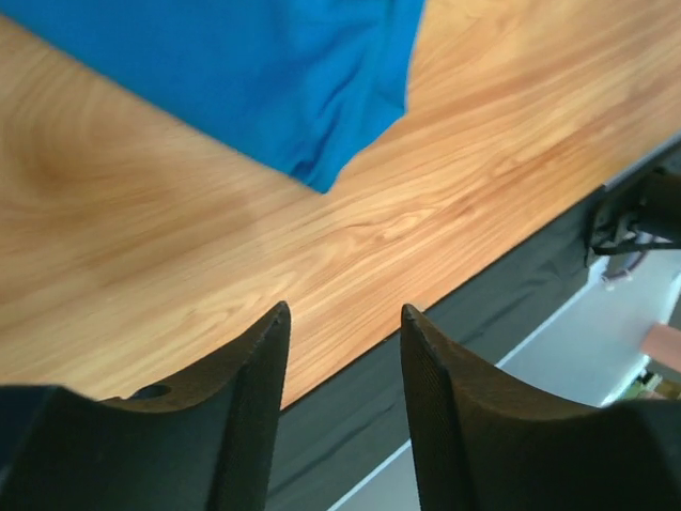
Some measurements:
Estimate depth: the spot at <538, 80>. (in millimetres) Reply in plain English. -> Looks like 254 mm.
Give the depth of the spot at <562, 118> relative to the camera. (in millimetres) Reply in plain English. -> 288 mm or so.
What is the distance between the camera and the spot at <202, 113>? (in millimetres) Reply in plain English. -> Close to 145 mm.
please estimate depth for the spot at <422, 113>
(in millimetres) Reply in plain English. -> It's 209 mm away.
Of the two, the spot at <271, 290> and the spot at <383, 407>, which is closest to the camera? Reply in plain English. -> Closer: the spot at <271, 290>
From the camera's point of view, is the spot at <234, 406> more than 40 mm away? Return a boolean. -> true
Give the 3D distance separating the spot at <562, 118> and the spot at <202, 113>. (in millimetres) Reply in plain English. -> Somewhere around 253 mm.
